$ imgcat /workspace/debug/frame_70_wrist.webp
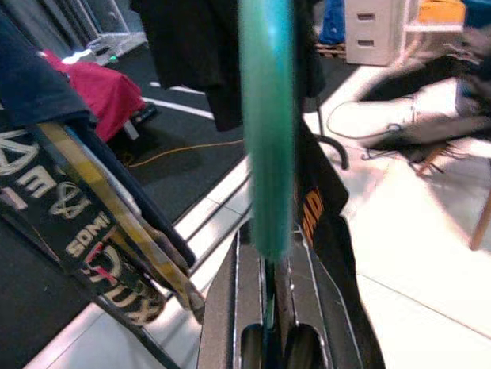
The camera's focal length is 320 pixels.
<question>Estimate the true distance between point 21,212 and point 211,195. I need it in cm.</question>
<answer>Around 97.9 cm</answer>
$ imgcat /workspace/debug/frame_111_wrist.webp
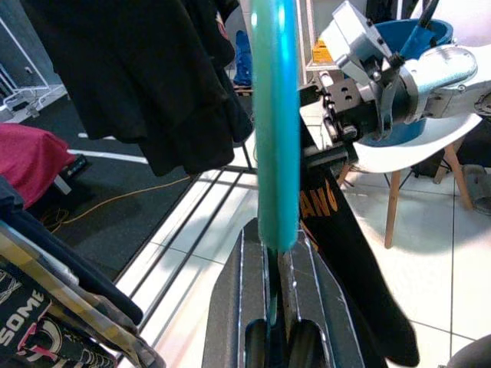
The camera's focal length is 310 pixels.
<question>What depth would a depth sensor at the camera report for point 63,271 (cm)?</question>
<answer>Around 46.3 cm</answer>
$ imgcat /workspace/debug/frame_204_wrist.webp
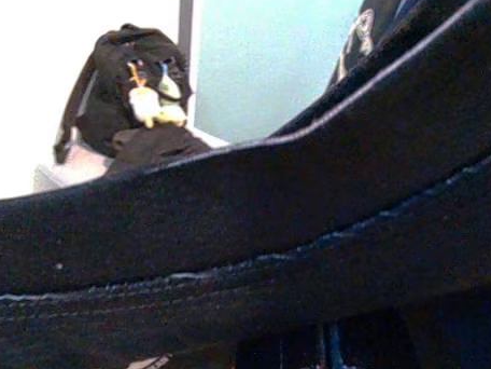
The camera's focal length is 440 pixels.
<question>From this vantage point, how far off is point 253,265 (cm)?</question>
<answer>Around 6.3 cm</answer>
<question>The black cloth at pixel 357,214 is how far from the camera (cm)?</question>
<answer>Around 6.1 cm</answer>
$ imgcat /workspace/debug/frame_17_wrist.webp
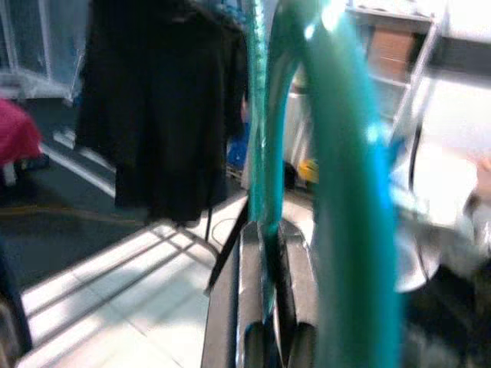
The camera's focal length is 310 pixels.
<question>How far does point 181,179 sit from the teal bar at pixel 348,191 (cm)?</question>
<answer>Around 87.0 cm</answer>
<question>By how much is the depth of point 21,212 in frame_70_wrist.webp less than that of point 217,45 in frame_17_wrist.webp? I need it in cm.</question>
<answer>42.0 cm</answer>
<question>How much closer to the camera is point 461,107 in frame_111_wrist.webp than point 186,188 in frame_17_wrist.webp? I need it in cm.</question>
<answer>62.5 cm</answer>
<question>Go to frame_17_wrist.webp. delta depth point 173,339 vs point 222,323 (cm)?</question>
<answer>Around 93.0 cm</answer>
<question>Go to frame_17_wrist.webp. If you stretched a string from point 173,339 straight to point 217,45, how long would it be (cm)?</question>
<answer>Around 90.1 cm</answer>
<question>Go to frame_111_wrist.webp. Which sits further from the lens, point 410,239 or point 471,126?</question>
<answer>Point 410,239</answer>
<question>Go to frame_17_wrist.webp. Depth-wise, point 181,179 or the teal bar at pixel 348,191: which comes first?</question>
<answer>The teal bar at pixel 348,191</answer>
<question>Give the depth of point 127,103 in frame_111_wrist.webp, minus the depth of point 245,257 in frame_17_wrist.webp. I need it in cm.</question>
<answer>69.9 cm</answer>
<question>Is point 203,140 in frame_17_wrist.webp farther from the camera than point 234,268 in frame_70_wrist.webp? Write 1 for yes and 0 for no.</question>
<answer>1</answer>
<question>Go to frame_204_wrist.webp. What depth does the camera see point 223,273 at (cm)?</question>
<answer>Around 6.4 cm</answer>
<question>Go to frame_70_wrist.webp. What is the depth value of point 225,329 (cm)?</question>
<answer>Around 6.8 cm</answer>
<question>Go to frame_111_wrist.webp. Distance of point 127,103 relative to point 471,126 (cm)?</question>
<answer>Around 92.5 cm</answer>
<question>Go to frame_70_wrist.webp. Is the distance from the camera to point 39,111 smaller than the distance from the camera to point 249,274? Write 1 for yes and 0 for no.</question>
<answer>0</answer>
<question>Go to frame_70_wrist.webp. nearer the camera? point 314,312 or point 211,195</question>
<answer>Point 314,312</answer>
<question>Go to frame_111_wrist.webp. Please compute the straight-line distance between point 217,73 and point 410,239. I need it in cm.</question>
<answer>Around 83.3 cm</answer>
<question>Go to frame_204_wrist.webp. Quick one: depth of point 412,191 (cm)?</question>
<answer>Around 5.9 cm</answer>
